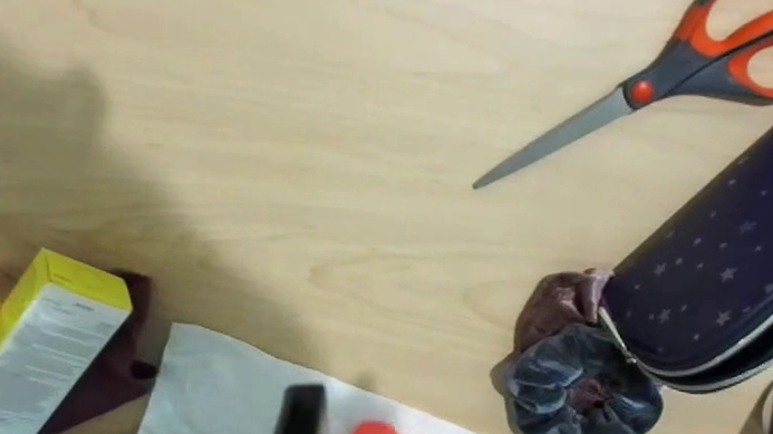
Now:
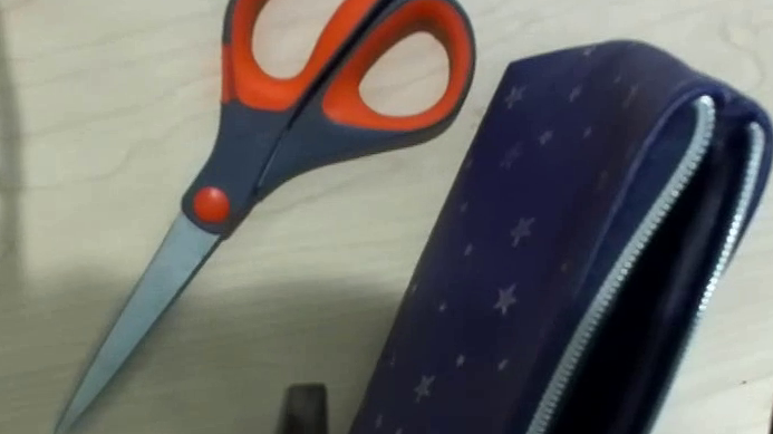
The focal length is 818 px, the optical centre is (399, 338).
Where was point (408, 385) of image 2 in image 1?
[729, 226]
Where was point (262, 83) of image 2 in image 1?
[704, 37]
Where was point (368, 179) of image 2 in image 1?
[720, 113]
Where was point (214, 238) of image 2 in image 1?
[629, 111]
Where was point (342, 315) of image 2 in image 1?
[664, 184]
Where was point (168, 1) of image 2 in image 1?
out of view
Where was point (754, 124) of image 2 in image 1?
out of view
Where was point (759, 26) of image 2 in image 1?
out of view
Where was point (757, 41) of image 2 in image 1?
out of view
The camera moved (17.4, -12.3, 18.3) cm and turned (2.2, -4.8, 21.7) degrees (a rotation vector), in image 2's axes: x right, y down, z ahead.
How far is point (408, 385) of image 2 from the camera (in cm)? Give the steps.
Same point in image 1: (729, 226)
Lens distortion: small
Corrected for the turn = (729, 226) rotated by (-2.2, 4.8, -21.7) degrees = (745, 124)
Shift in x = 745 − 408 = 337 px
Pixels from centre = 745 − 399 = 346 px
Depth = (focal length × move right − pixels from centre × move ahead) / shift = (818 × 17.4 − 346 × 18.3) / 337 = (14233.2 − 6331.8) / 337 = 7901.4 / 337 = 23.4 cm
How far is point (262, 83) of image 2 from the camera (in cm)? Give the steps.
Same point in image 1: (704, 37)
Lens distortion: small
Corrected for the turn = (704, 37) rotated by (-2.2, 4.8, -21.7) degrees = (646, -41)
Shift in x = 646 − 262 = 384 px
Pixels from centre = 646 − 399 = 247 px
Depth = (focal length × move right − pixels from centre × move ahead) / shift = (818 × 17.4 − 247 × 18.3) / 384 = (14233.2 − 4520.1) / 384 = 9713.1 / 384 = 25.3 cm
